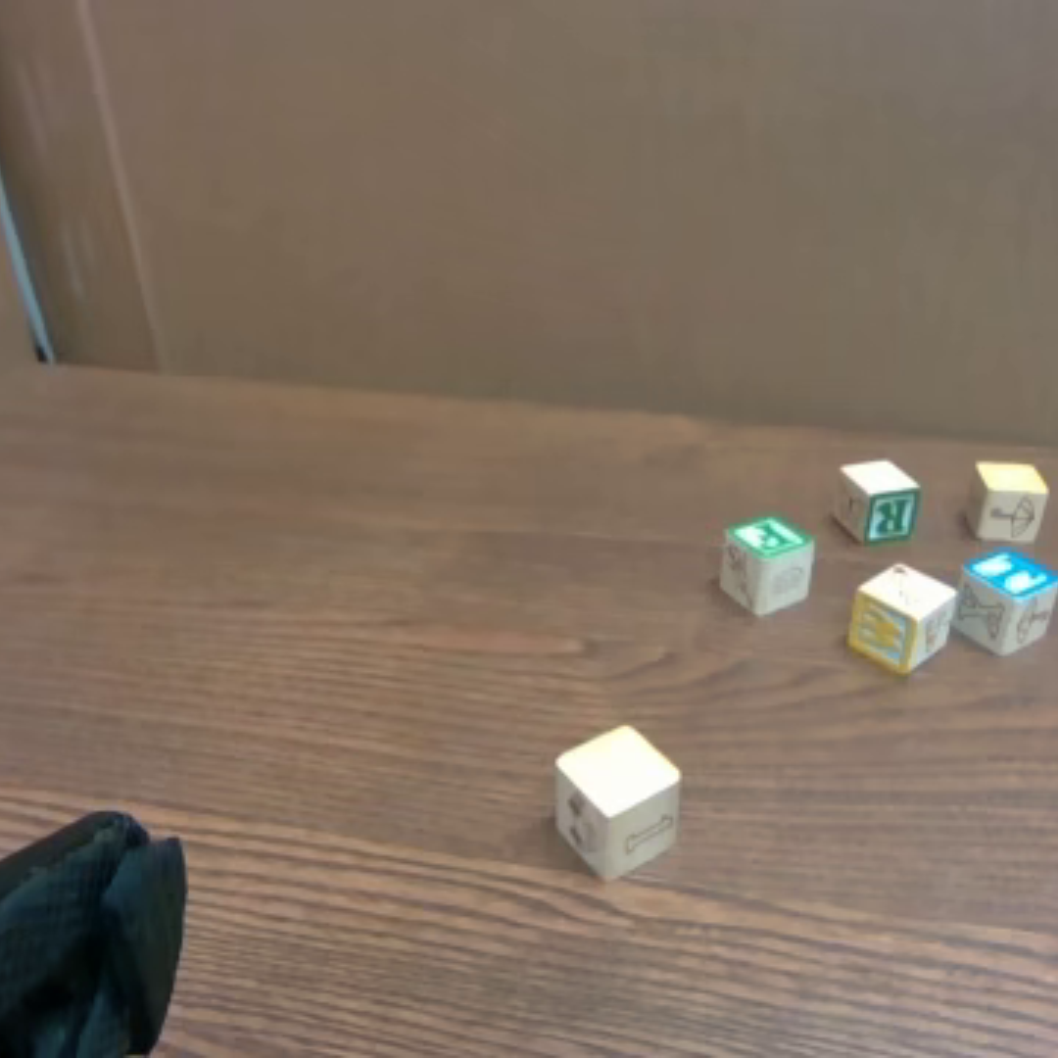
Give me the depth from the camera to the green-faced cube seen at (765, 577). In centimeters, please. 41.7cm
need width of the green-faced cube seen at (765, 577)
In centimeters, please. 4.1cm
